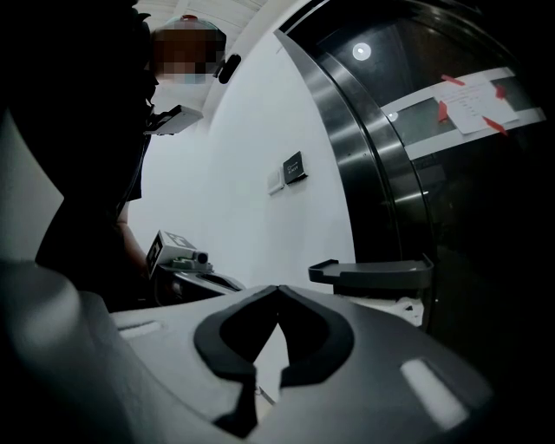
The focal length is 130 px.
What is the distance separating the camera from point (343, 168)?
248 millimetres

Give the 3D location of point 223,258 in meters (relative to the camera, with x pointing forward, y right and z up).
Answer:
(0.880, -0.395, -0.266)

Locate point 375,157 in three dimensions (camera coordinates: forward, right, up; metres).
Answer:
(0.206, 0.188, 0.125)

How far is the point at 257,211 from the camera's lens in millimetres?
574

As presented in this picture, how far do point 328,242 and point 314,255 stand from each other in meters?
0.06

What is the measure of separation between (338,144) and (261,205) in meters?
0.38

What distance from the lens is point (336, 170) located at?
12.09 inches

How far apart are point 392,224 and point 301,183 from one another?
0.28 m

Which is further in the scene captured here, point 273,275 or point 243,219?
point 243,219

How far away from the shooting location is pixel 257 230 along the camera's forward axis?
1.865 feet

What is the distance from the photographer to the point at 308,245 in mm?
371

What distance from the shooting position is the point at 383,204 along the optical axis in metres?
0.19

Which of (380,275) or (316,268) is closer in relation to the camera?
(380,275)

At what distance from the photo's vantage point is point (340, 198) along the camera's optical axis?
30.0cm

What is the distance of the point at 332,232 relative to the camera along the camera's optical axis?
0.31 metres

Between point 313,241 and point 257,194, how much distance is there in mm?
346

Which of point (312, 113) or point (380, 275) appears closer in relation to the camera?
point (380, 275)

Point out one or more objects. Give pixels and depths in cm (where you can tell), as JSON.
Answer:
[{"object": "roll", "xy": [405, 310]}, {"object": "holder", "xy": [374, 274], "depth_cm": 13.1}]
